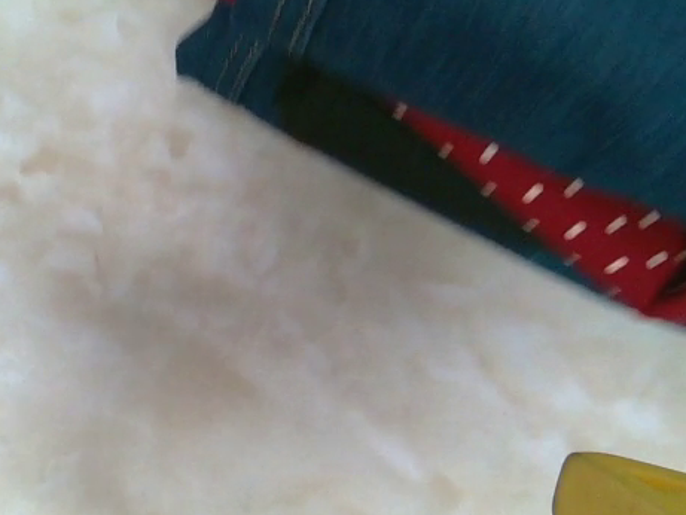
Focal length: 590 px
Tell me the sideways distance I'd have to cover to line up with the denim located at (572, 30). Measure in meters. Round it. right: 0.07 m
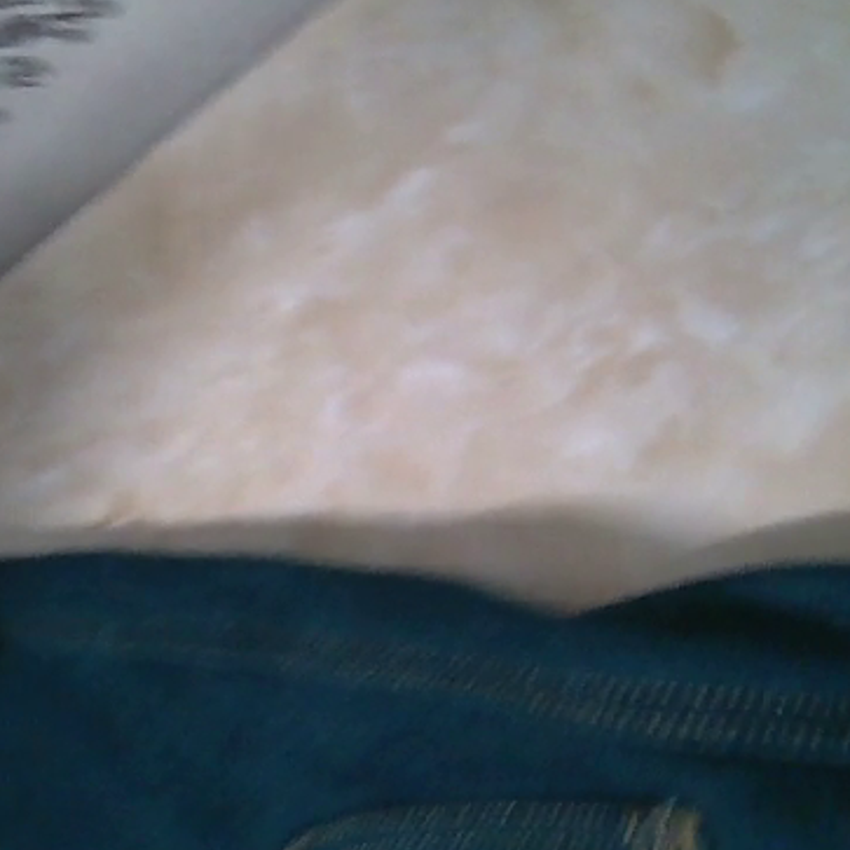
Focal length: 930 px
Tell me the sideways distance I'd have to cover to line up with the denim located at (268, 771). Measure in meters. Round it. left: 0.04 m
